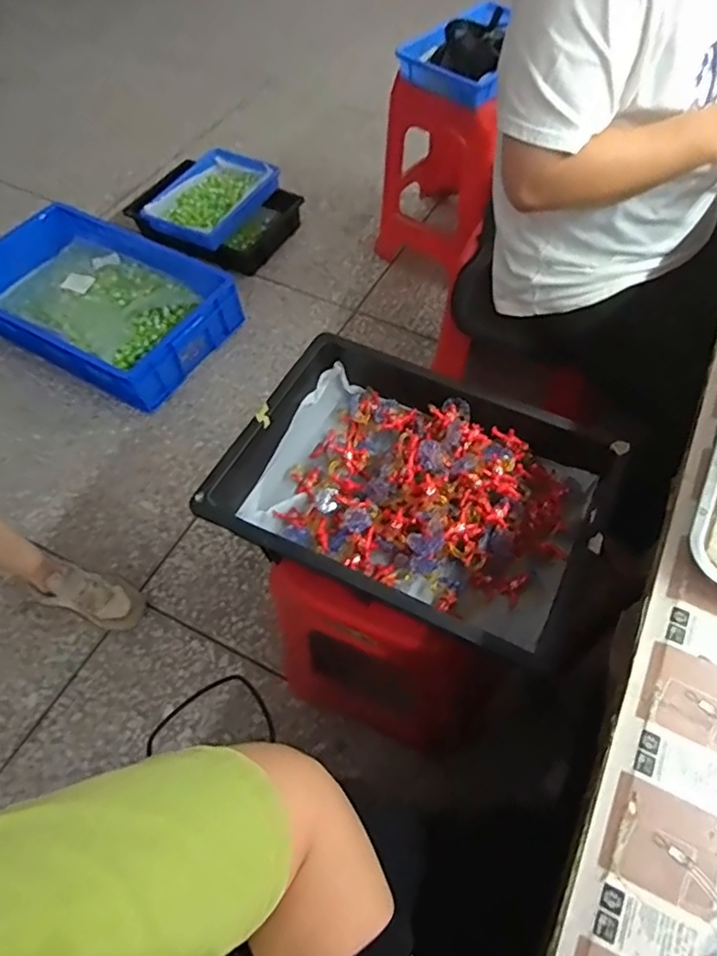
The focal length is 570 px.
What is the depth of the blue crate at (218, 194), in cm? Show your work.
Edge pixels: (171, 237), (252, 157)
Real span ≈ 33.5 cm
Span in the image = √((252 − 171)² + (237 − 157)²) = 114 px
Distance = focal length × real span / span in the image = 570 × 33.5 / 114 = 167.5 cm
